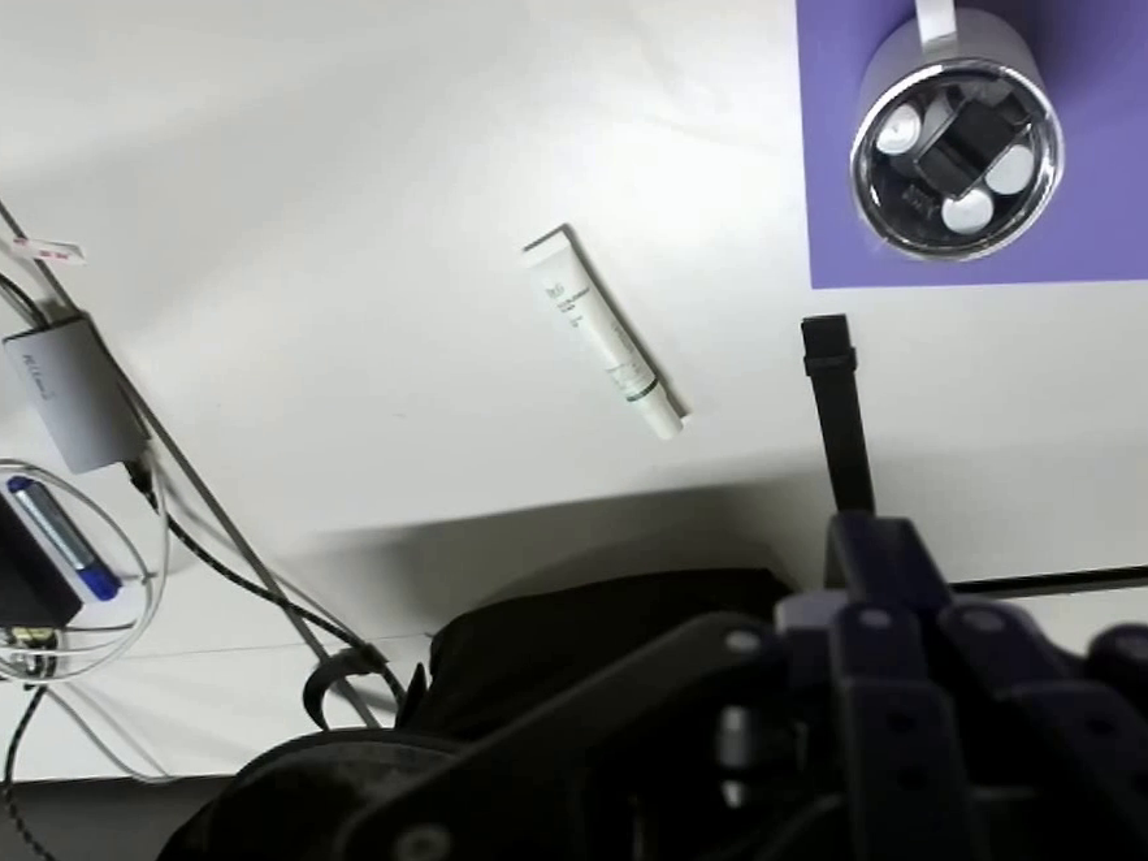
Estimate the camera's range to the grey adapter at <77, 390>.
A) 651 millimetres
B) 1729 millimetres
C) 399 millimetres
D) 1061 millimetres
A
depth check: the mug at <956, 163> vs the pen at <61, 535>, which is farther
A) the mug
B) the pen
B
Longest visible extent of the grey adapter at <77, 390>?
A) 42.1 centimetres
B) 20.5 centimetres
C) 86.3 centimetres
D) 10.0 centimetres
D
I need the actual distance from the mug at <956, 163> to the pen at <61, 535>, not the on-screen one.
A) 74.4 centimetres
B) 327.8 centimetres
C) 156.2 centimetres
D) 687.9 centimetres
A
